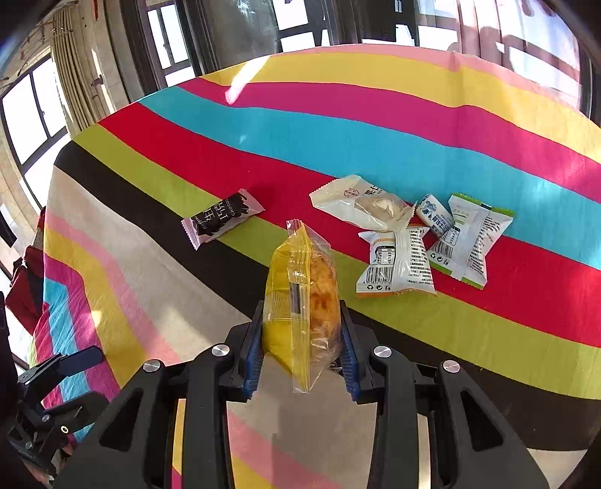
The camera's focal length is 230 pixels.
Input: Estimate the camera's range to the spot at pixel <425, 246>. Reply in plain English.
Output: Approximately 0.170 m.
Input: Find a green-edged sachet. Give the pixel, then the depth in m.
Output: <470, 241>, 0.134 m
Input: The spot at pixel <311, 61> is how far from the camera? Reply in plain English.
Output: It's 0.210 m away.
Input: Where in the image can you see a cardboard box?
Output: I can't find the cardboard box in this picture.
